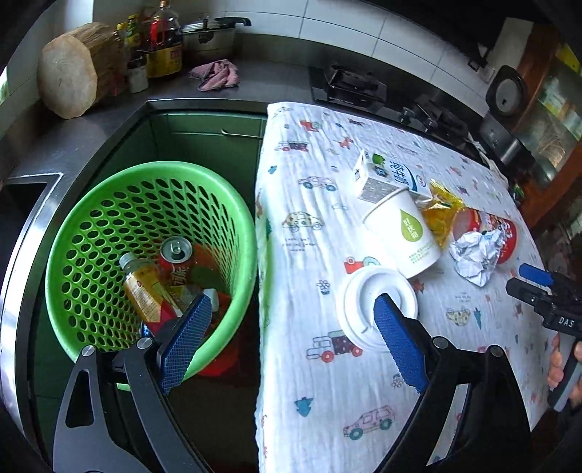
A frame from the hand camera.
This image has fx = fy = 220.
Input: Camera-to-point <383, 79> range in m? Round it.
Output: about 0.78 m
Input: Let me know the depth of point <356, 112>. Use m. Round it.
Output: about 0.50 m
Input: From where this photo was taken, how far away is point <380, 355> in m? Round it.
Output: about 0.18 m
Input: Farther one, point <230, 232> or point <418, 161>?
Output: point <418, 161>
Input: Point <449, 170> and point <230, 232>: distance in m? Round it.
Output: about 0.50 m
Input: How far are point <356, 112> and point <334, 309> from each other in m? Round it.
Output: about 0.51 m
Input: From this vantage point, how far off is point <334, 309> in m? Round it.
Output: about 0.20 m
Input: Say the depth of point <449, 170>. Use m. Round it.
Output: about 0.42 m
